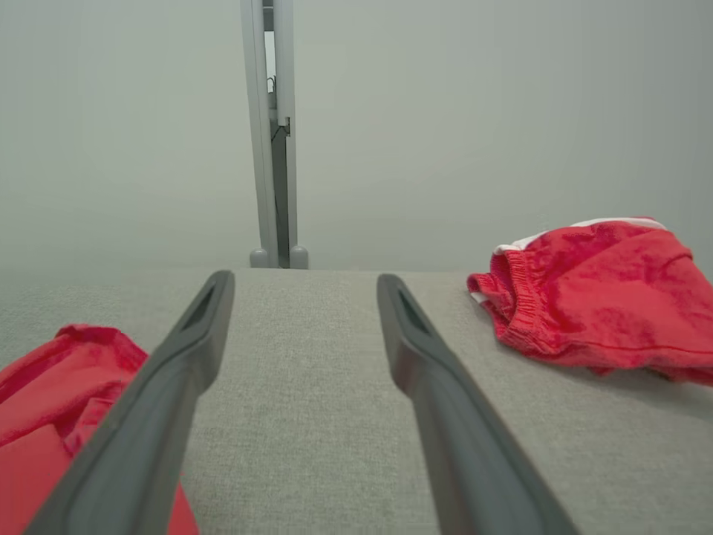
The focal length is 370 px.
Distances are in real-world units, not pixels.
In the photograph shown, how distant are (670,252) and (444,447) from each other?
0.354 metres

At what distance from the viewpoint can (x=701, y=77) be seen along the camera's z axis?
0.660 m

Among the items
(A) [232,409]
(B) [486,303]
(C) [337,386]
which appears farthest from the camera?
(B) [486,303]

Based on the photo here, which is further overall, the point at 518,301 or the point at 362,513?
the point at 518,301

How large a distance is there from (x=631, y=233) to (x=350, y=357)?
0.875 feet

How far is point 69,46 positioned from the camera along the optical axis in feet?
1.791

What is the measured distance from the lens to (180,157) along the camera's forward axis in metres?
0.650

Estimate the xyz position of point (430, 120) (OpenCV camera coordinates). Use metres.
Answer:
(0.130, -0.265, 0.667)

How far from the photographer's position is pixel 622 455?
0.235 metres

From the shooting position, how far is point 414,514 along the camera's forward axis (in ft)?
0.626

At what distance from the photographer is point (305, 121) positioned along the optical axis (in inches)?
25.79

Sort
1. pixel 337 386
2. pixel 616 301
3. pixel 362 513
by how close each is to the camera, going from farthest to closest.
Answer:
pixel 616 301 → pixel 337 386 → pixel 362 513

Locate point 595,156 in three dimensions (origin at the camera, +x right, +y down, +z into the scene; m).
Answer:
(0.438, -0.206, 0.716)

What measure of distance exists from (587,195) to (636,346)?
22.57 inches

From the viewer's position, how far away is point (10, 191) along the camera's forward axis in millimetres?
646

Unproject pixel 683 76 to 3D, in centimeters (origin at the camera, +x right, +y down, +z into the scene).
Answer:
(55.6, -32.5, 65.7)

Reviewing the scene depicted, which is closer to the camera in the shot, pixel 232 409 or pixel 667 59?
pixel 232 409

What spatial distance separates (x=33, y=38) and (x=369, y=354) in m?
0.767

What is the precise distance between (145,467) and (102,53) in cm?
75.7

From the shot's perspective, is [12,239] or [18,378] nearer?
[18,378]

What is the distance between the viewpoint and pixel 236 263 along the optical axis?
0.758 m

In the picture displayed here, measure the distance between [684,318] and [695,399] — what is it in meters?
0.061

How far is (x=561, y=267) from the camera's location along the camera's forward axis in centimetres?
34.9
